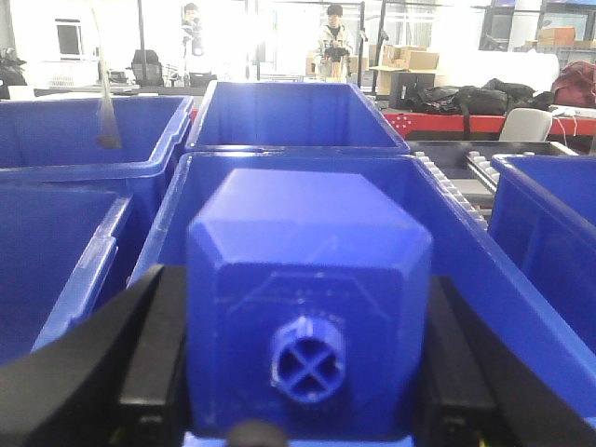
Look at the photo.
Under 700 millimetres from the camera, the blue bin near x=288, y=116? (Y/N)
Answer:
N
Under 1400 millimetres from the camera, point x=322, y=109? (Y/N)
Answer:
Y
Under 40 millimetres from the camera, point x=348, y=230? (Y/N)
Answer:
N
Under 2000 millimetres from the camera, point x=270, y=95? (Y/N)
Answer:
Y
